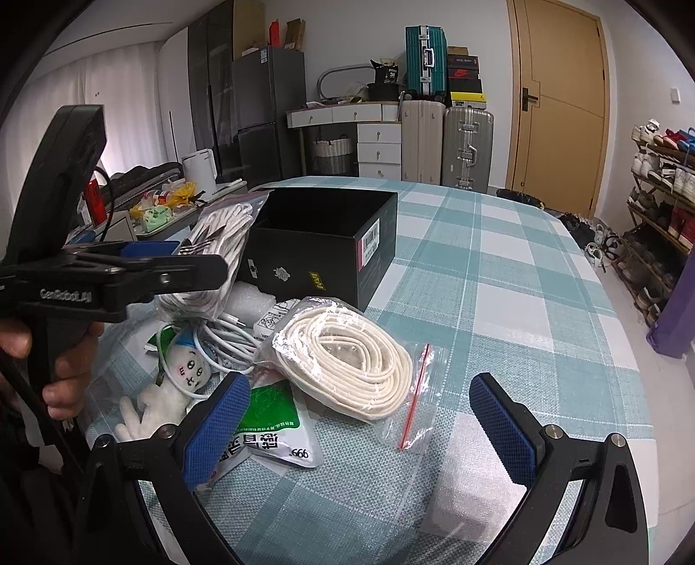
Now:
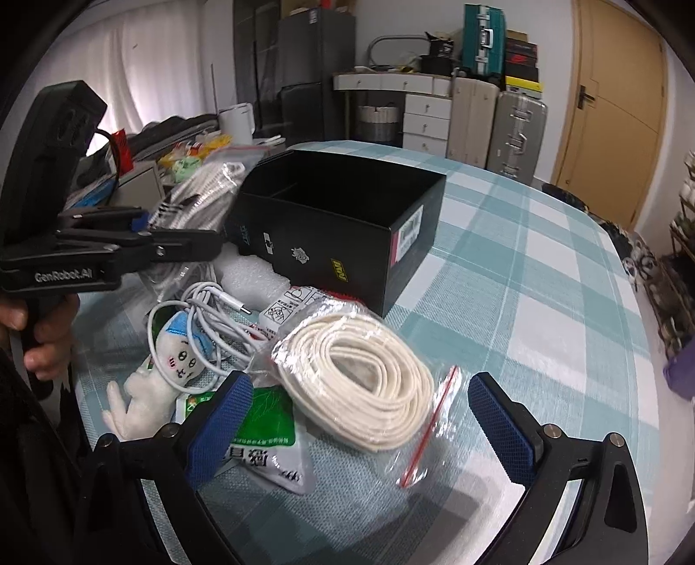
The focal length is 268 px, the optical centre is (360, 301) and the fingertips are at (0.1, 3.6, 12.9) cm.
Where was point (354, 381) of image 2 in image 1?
[343, 361]
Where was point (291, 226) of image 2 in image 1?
[271, 248]
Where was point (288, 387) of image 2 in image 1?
[288, 372]
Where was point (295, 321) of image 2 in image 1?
[287, 319]
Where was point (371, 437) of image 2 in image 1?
[366, 405]
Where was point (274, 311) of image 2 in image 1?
[266, 321]
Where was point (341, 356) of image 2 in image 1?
[328, 343]
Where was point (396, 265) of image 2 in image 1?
[363, 269]
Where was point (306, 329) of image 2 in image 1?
[297, 324]
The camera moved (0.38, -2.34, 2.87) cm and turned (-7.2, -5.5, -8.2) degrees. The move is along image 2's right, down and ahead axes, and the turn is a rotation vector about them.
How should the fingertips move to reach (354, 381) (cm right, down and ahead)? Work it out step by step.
In image 1: (343, 361)
Lens distortion: small
Without the rotation = (343, 361) rotated by (7.2, 5.5, 8.2) degrees = (363, 325)
Parallax in y = 325 - 381 = -56 px
Pixels from centre = 325 - 301 = 24 px
Depth = (focal length * move down - pixels from centre * move ahead) / parallax = (268 * (-2.34) - 24 * 2.87) / (-56) = (-627.12 - 68.88) / (-56) = -696 / (-56) = 12.4 cm
Right of the camera = (x - centre x) * depth / focal length = (354 - 360) * 12.4 / 268 = -0.3 cm
Down from the camera = (y - centre y) * depth / focal length = (381 - 301) * 12.4 / 268 = 3.7 cm
From the fingertips = (right, down, depth) - fingertips = (-0.3, 3.7, 12.4) - (0.1, 3.6, 12.9) = (-0.4, 0.1, -0.5) cm
If I closed now, would that point be between the fingertips? yes
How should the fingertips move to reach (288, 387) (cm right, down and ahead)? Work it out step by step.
In image 1: (288, 372)
Lens distortion: small
Without the rotation = (288, 372) rotated by (7.2, 5.5, 8.2) degrees = (310, 327)
Parallax in y = 327 - 387 = -60 px
Pixels from centre = 327 - 301 = 26 px
Depth = (focal length * move down - pixels from centre * move ahead) / parallax = (268 * (-2.34) - 26 * 2.87) / (-60) = (-627.12 - 74.62) / (-60) = -701.74 / (-60) = 11.7 cm
Right of the camera: about -3.4 cm
Down from the camera: about 4.0 cm
From the fingertips = (right, down, depth) - fingertips = (-3.4, 4.0, 11.7) - (0.1, 3.6, 12.9) = (-3.5, 0.4, -1.2) cm
If I closed now, would that point be between the fingertips? maybe
